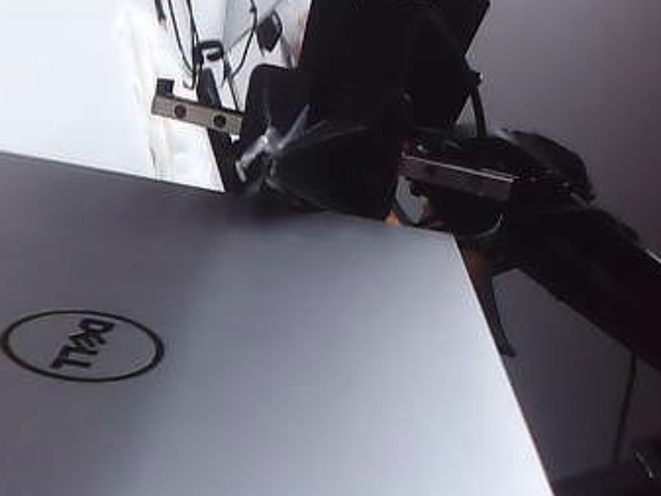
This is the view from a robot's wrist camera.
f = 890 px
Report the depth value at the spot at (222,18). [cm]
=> The depth is 129.7 cm.
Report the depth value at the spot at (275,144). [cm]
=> The depth is 33.9 cm.
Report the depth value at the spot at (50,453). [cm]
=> The depth is 15.0 cm.
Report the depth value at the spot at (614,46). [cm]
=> The depth is 288.5 cm.
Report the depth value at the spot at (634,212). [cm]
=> The depth is 306.8 cm.
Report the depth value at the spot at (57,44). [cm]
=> The depth is 59.7 cm.
